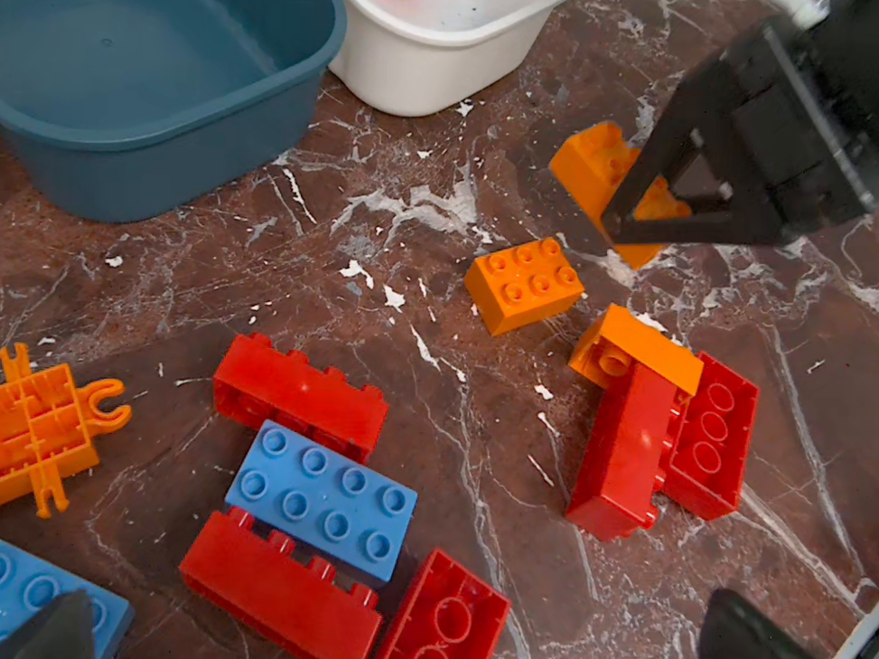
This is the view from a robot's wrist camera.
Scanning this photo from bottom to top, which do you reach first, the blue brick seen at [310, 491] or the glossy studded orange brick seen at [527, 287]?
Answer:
the blue brick
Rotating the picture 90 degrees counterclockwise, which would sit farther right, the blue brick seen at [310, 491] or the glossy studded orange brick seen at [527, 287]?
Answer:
the blue brick
